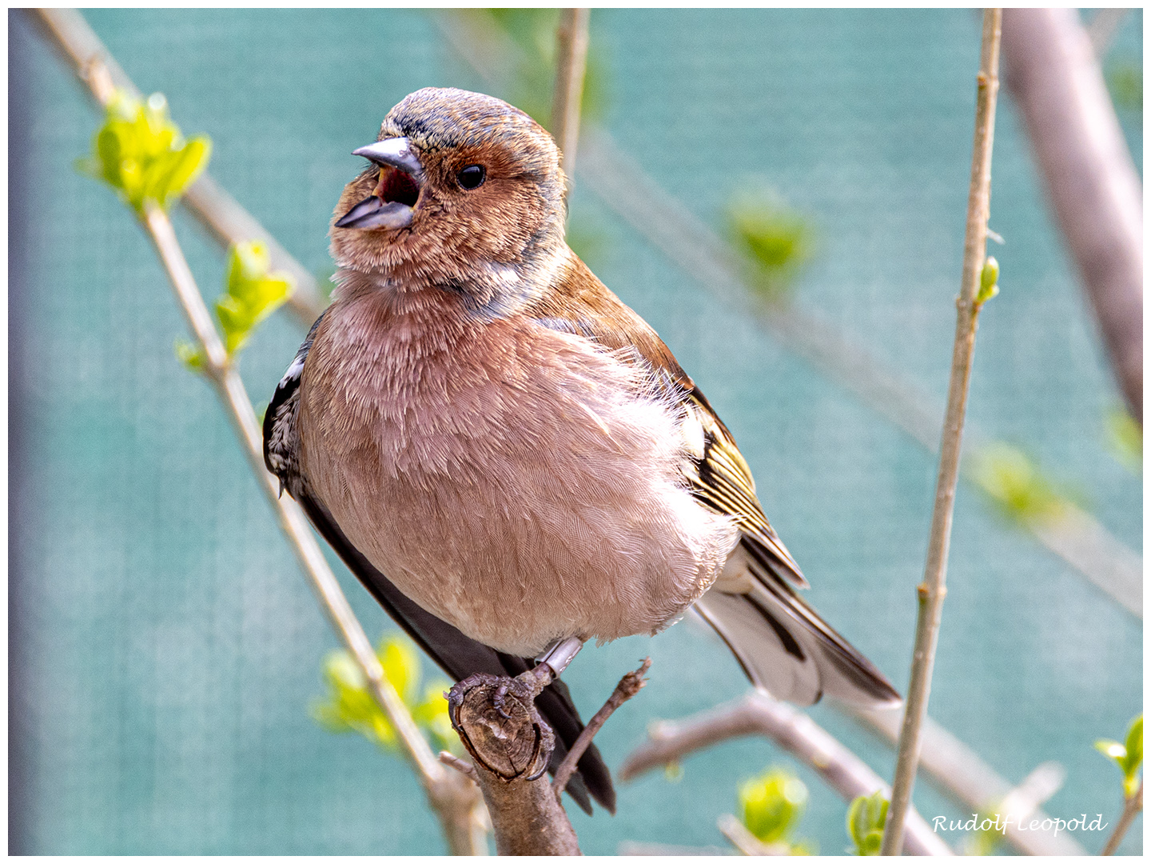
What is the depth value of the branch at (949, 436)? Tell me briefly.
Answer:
Close to 286 millimetres.
